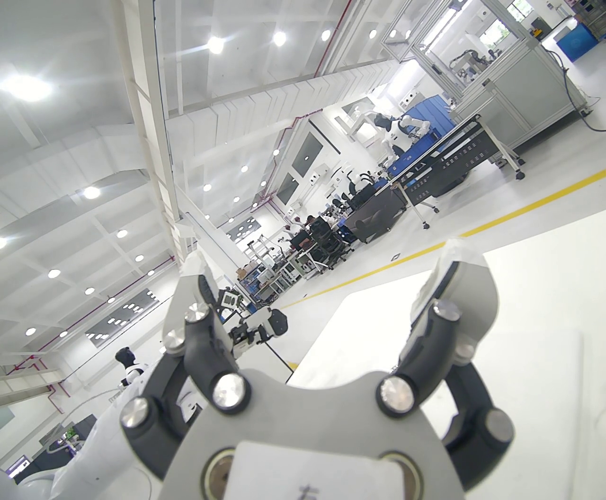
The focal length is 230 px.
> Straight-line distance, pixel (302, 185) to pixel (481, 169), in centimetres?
387.3
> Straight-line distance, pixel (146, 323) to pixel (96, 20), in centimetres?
562.2
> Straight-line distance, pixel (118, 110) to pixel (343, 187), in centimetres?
372.1
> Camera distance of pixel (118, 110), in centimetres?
273.2
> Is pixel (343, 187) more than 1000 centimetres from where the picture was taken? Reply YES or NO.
NO
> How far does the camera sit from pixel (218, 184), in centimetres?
507.4
